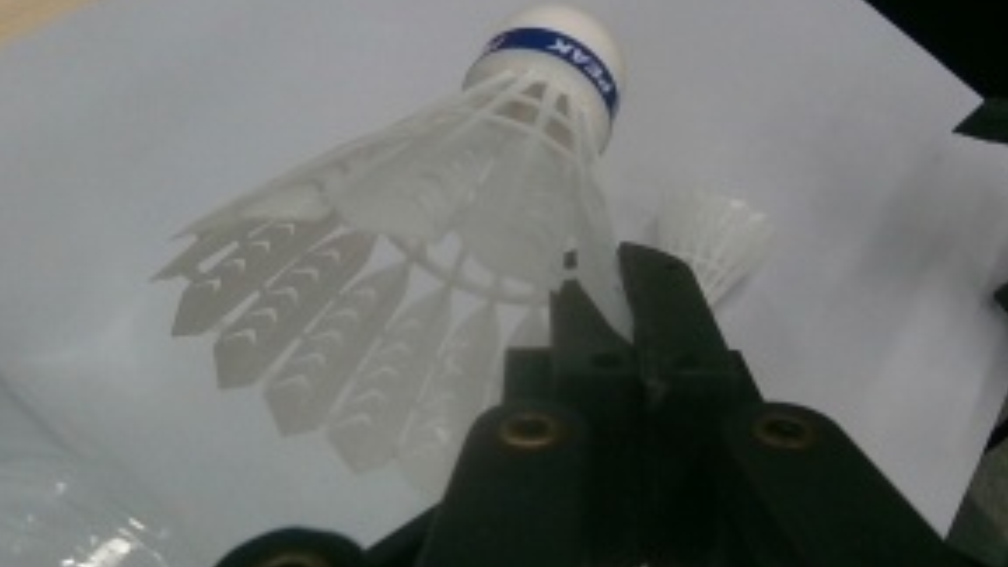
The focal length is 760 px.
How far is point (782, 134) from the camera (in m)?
0.47
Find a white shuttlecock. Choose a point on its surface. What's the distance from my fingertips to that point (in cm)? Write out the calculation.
Where the fingertips would meet: at (609, 306), depth ≈ 11.2 cm
White shuttlecock: at (715, 232), depth ≈ 36.7 cm
Ahead = object depth − fingertip depth = 36.7 − 11.2 = 25.5 cm
Right of the fingertips ≈ 7.6 cm
Down from the fingertips ≈ -2.0 cm
Total distance = √(ahead² + right² + down²) = √(25.5² + 7.6² + (-2.0)²) = 26.7 cm
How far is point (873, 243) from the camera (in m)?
0.46
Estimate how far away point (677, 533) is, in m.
0.08
